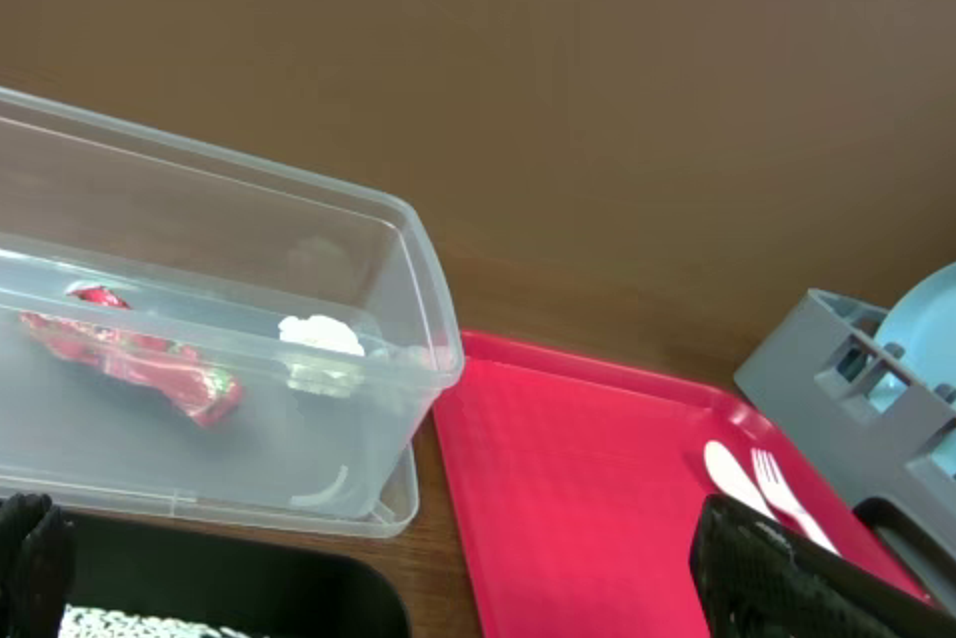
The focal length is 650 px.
[request] Estimate the distance between the fingertips and the white fork. [inches]
[reply] approx. 17.6 in
[request] Which way is the red snack wrapper located at column 139, row 359 from the gripper, left or right?
[reply] left
[request] Along the direction of approach, how far does the red snack wrapper located at column 139, row 359 lie ahead of the tips in inches?
[reply] approx. 5.1 in
